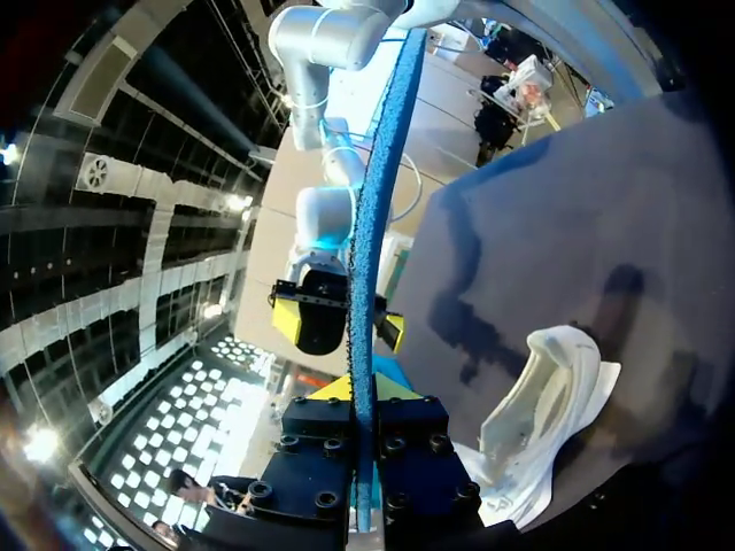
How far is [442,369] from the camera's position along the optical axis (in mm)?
482

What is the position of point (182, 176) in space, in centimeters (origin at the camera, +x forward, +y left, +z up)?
(372.8, 392.4, 224.5)

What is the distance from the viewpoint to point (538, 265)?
315mm

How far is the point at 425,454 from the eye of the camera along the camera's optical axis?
0.061 metres

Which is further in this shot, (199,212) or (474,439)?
(199,212)

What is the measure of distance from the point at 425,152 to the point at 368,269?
7.663 ft

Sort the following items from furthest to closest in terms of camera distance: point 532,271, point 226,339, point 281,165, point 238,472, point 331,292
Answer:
point 226,339 → point 238,472 → point 281,165 → point 532,271 → point 331,292

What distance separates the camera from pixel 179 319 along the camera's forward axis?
5.275 m

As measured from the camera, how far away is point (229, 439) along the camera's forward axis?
15.215 feet

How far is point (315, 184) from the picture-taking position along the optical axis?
1.985 meters

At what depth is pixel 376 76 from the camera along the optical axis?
4.271 feet

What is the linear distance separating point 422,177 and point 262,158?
523.3cm

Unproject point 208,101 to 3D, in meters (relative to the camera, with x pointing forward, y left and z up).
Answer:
(2.915, 2.991, 3.419)

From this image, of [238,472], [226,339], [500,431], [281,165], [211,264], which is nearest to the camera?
[500,431]

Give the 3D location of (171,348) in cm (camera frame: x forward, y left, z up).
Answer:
(490.4, 531.8, -184.3)

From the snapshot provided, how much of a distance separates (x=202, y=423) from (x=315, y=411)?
7.217 metres

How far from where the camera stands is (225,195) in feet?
17.787

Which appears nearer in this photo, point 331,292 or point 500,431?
point 500,431

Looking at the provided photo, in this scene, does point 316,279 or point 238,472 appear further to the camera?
point 238,472

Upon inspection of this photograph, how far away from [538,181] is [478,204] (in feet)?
0.716

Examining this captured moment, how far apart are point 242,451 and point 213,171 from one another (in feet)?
23.381

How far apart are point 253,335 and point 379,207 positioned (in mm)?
2828

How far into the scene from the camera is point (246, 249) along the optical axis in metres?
6.667
